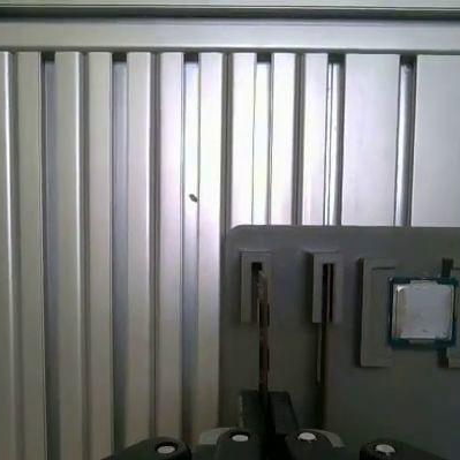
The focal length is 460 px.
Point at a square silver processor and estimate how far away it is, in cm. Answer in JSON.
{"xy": [422, 304], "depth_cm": 23.8}
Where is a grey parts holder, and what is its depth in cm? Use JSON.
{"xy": [449, 401], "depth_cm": 25.3}
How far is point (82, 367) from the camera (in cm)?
26.1
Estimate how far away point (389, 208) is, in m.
0.25
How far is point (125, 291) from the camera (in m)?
0.26
